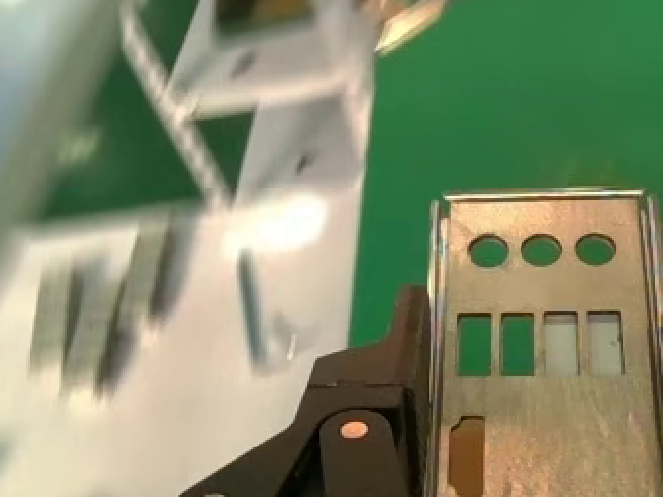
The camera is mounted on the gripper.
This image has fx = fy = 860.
The spot at (16, 66) and the spot at (517, 68): which is further from the camera?
the spot at (517, 68)
Depth estimate for the spot at (408, 226), please.
roughly 53.4 cm
How far does the camera sit from the spot at (418, 198)?
roughly 55.0 cm
How far off is the spot at (517, 68) from the spot at (408, 226)?
roughly 16.8 cm
Determine whether the spot at (545, 34) is positioned at a distance of less than 50 cm from the camera.
no
What distance separates the spot at (620, 96) from the camera?
roughly 57.4 cm
Less than 100 cm between the lens and the spot at (388, 177)?
yes
